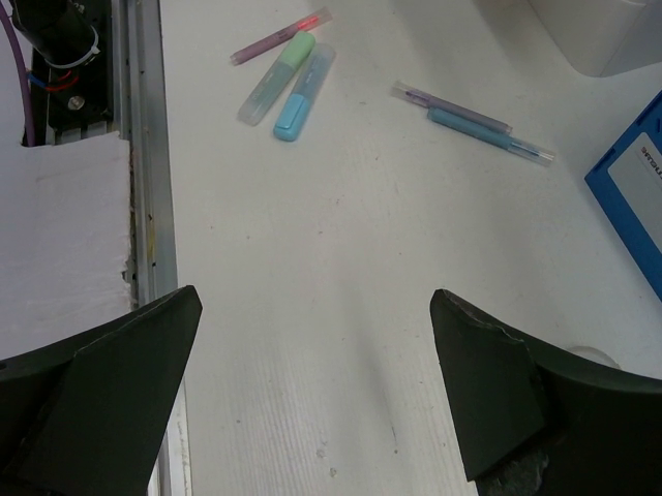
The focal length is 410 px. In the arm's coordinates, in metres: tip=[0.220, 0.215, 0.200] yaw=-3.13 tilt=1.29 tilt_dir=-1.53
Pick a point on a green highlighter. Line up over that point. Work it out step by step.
Green highlighter: pixel (286, 66)
Spot straight below the gripper: (344, 365)
Offset right in the image ≈ -0.058 m
Offset up in the image ≈ 0.294 m
Image right, in the arm's axes = (cos(yaw), sin(yaw)) = (cos(-3.13), sin(-3.13)) = (-1.000, -0.012)
Image up, in the arm's axes = (-sin(yaw), cos(yaw)) = (0.012, -1.000)
Move = offset right · image right + offset up · image up = -0.058 · (-1.000, -0.012) + 0.294 · (0.012, -1.000) = (0.062, -0.293) m
Target = tip + move = (0.220, 0.215) + (0.062, -0.293) = (0.282, -0.078) m
Distance to move = √(0.062² + (-0.293)²) = 0.299 m
Lined up already (within 0.02 m)? 0.299 ≥ 0.02, so no
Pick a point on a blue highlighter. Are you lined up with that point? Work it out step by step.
Blue highlighter: pixel (293, 118)
Spot straight below the gripper: (344, 365)
Offset right in the image ≈ -0.047 m
Offset up in the image ≈ 0.228 m
Image right, in the arm's axes = (cos(yaw), sin(yaw)) = (cos(-3.13), sin(-3.13)) = (-1.000, -0.012)
Image up, in the arm's axes = (-sin(yaw), cos(yaw)) = (0.012, -1.000)
Move = offset right · image right + offset up · image up = -0.047 · (-1.000, -0.012) + 0.228 · (0.012, -1.000) = (0.050, -0.227) m
Target = tip + move = (0.220, 0.215) + (0.050, -0.227) = (0.270, -0.012) m
Distance to move = √(0.050² + (-0.227)²) = 0.232 m
Lined up (within 0.02 m)? 0.232 ≥ 0.02, so no
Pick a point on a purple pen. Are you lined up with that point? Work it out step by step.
Purple pen: pixel (318, 18)
Spot straight below the gripper: (344, 365)
Offset right in the image ≈ -0.027 m
Offset up in the image ≈ 0.369 m
Image right, in the arm's axes = (cos(yaw), sin(yaw)) = (cos(-3.13), sin(-3.13)) = (-1.000, -0.012)
Image up, in the arm's axes = (-sin(yaw), cos(yaw)) = (0.012, -1.000)
Move = offset right · image right + offset up · image up = -0.027 · (-1.000, -0.012) + 0.369 · (0.012, -1.000) = (0.031, -0.369) m
Target = tip + move = (0.220, 0.215) + (0.031, -0.369) = (0.251, -0.154) m
Distance to move = √(0.031² + (-0.369)²) = 0.370 m
Lined up (within 0.02 m)? 0.370 ≥ 0.02, so no
